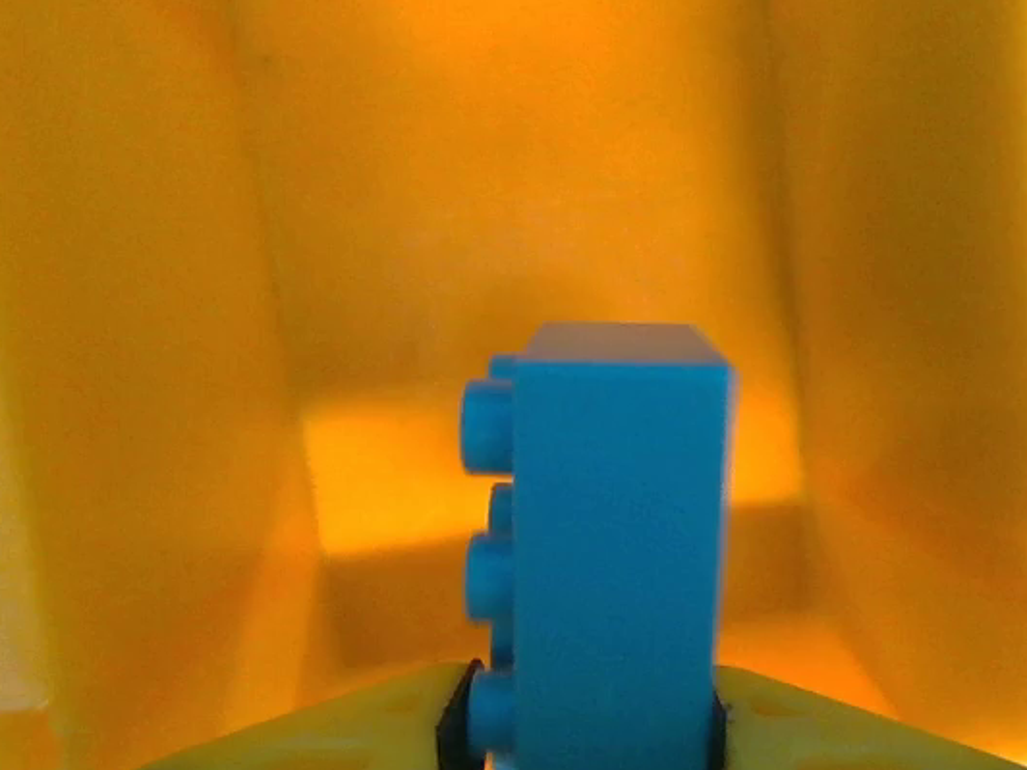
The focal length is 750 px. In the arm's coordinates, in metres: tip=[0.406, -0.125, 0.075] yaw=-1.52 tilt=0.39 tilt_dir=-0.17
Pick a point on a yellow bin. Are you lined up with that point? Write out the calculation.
Yellow bin: at (923, 354)
Spot straight below the gripper: (583, 703)
Error right in the image ~ 0.046 m
Error up in the image ~ 0.043 m
Image right, in the arm's axes = (cos(yaw), sin(yaw)) = (cos(-1.52), sin(-1.52)) = (0.051, -0.999)
Image up, in the arm's axes = (-sin(yaw), cos(yaw)) = (0.999, 0.051)
Move = error right * image right + error up * image up = 0.046 * (0.051, -0.999) + 0.043 * (0.999, 0.051) = (0.045, -0.044) m
Goal = tip + move = (0.406, -0.125) + (0.045, -0.044) = (0.451, -0.169) m
Length of the move = sqrt(0.045**2 + (-0.044)**2) = 0.063 m
Lined up (within 0.02 m)? 0.063 >= 0.02, so no
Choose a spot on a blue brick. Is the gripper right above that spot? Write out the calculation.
Blue brick: at (601, 583)
Spot straight below the gripper: (583, 703)
Error right in the image ~ 0.000 m
Error up in the image ~ 0.022 m
Image right, in the arm's axes = (cos(yaw), sin(yaw)) = (cos(-1.52), sin(-1.52)) = (0.051, -0.999)
Image up, in the arm's axes = (-sin(yaw), cos(yaw)) = (0.999, 0.051)
Move = error right * image right + error up * image up = 0.000 * (0.051, -0.999) + 0.022 * (0.999, 0.051) = (0.022, 0.001) m
Goal = tip + move = (0.406, -0.125) + (0.022, 0.001) = (0.428, -0.124) m
Length of the move = sqrt(0.022**2 + 0.001**2) = 0.022 m
Lined up (within 0.02 m)? 0.022 >= 0.02, so no
